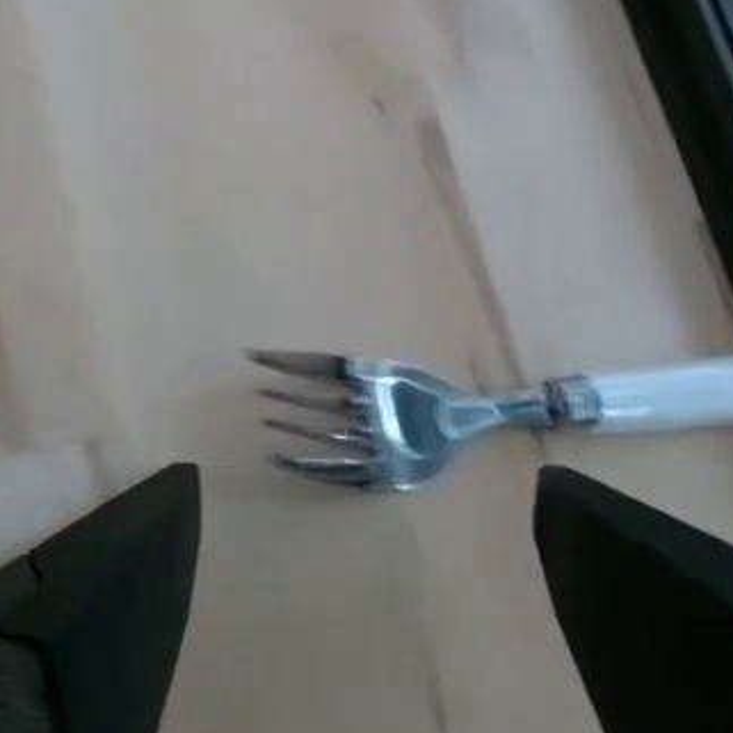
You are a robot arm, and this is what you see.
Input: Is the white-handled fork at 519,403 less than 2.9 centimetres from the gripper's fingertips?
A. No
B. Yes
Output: A.
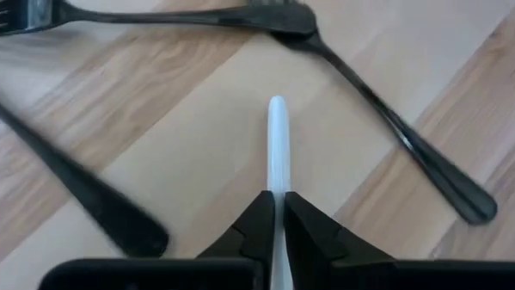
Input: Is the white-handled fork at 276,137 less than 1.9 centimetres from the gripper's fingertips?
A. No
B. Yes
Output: A.
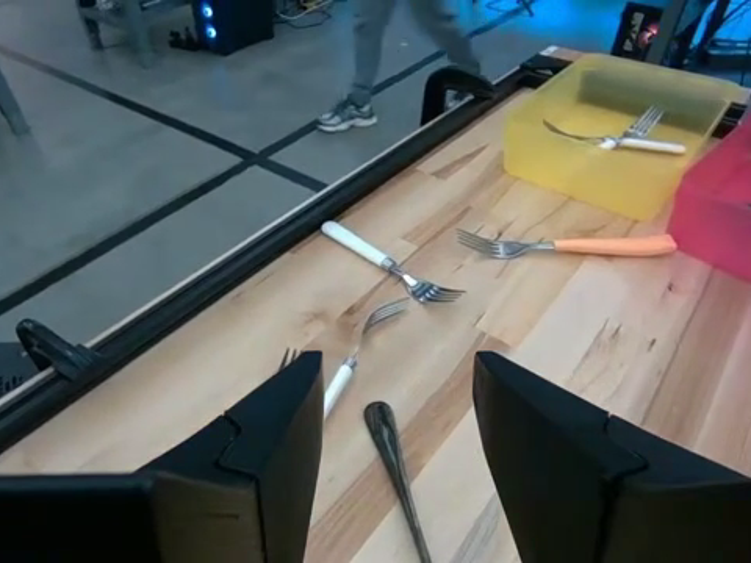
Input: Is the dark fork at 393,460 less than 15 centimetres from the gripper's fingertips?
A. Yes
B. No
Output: B.
